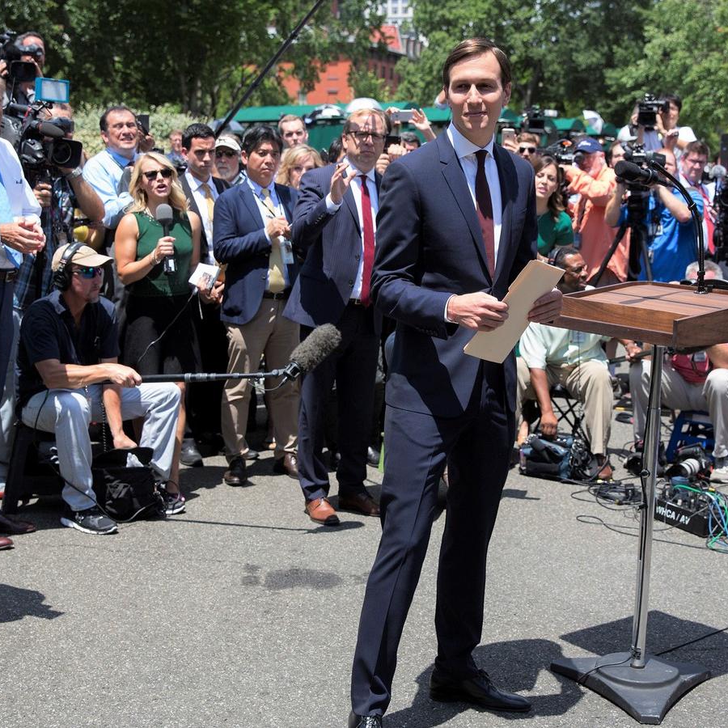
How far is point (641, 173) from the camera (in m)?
5.332
